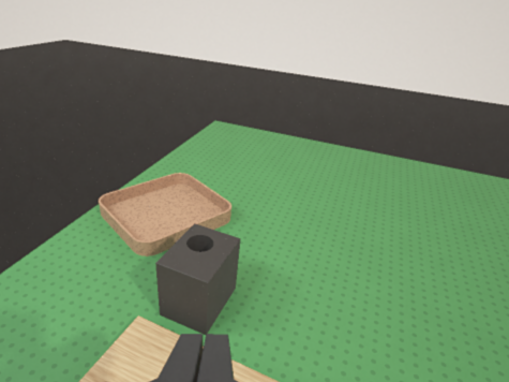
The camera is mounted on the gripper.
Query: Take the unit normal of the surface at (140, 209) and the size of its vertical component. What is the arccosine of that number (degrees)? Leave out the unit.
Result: 0
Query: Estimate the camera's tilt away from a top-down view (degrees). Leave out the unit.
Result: 61
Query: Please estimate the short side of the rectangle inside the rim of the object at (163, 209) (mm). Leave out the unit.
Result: 113
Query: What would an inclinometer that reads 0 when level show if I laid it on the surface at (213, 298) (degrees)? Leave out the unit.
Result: 90
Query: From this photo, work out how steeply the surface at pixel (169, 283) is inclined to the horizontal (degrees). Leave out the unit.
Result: 90
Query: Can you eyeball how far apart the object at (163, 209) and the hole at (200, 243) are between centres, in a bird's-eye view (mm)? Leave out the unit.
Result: 140
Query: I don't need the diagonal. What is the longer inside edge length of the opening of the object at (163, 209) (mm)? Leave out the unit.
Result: 128
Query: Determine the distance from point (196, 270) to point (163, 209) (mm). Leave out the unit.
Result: 192
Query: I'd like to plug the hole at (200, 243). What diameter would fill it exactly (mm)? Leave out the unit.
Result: 23
